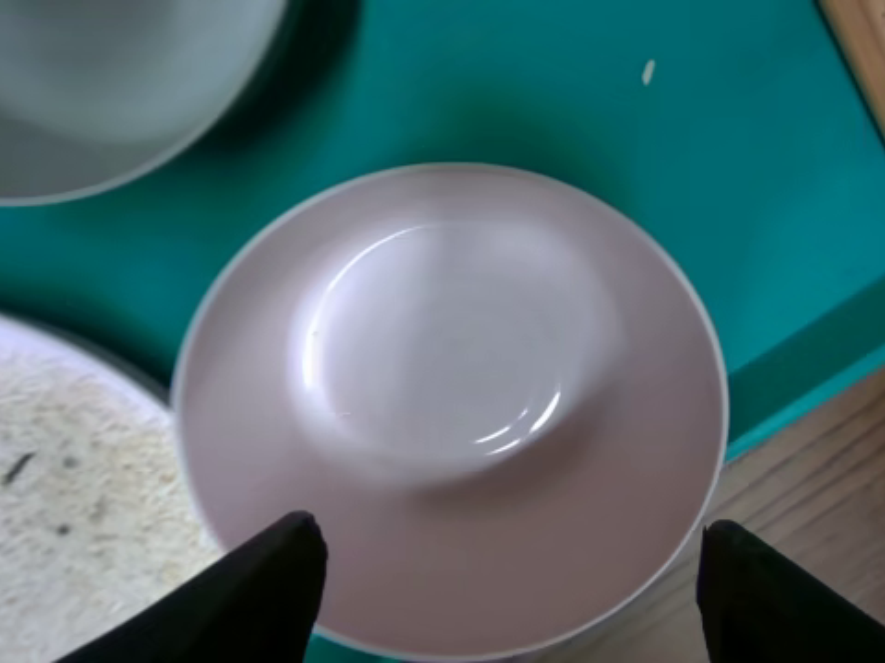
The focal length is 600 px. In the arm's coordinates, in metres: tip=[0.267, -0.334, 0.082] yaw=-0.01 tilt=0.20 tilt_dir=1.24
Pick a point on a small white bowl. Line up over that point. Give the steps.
Small white bowl: pixel (448, 383)
Where the gripper would land: (494, 381)
Offset right in the image ~ -0.013 m
Offset up in the image ~ -0.001 m
Image right, in the arm's axes = (cos(yaw), sin(yaw)) = (cos(-0.01), sin(-0.01)) = (1.000, -0.010)
Image up, in the arm's axes = (-sin(yaw), cos(yaw)) = (0.010, 1.000)
Move = offset right * image right + offset up * image up = -0.013 * (1.000, -0.010) + (-0.001) * (0.010, 1.000) = (-0.013, -0.001) m
New position = tip + move = (0.267, -0.334) + (-0.013, -0.001) = (0.254, -0.335) m
Distance to move = sqrt((-0.013)**2 + (-0.001)**2) = 0.013 m
Lined up already (within 0.02 m)? 0.013 < 0.02, so yes
